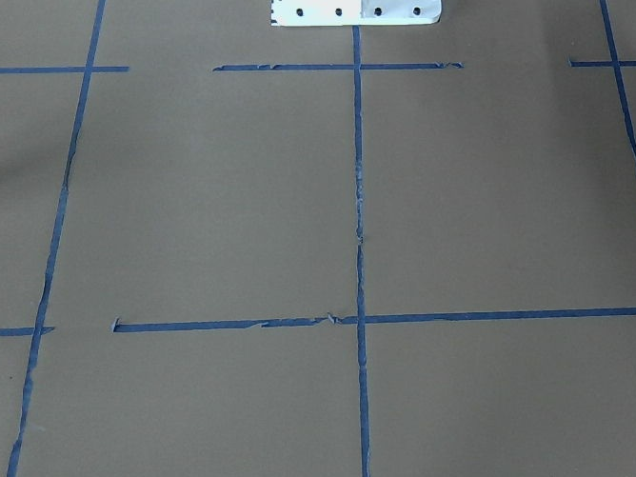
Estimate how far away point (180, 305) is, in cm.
83.5
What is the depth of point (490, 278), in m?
0.86
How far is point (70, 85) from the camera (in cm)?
96.0
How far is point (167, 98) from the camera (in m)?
0.96
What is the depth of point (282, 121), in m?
0.95
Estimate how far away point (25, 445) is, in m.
0.76
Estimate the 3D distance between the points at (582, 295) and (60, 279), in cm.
67.3
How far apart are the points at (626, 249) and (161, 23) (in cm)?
77.0
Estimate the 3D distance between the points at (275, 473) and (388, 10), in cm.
69.1
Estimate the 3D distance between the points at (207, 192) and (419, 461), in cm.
45.1
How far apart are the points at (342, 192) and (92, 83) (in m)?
0.41
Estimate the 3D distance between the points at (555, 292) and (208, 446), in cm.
46.8
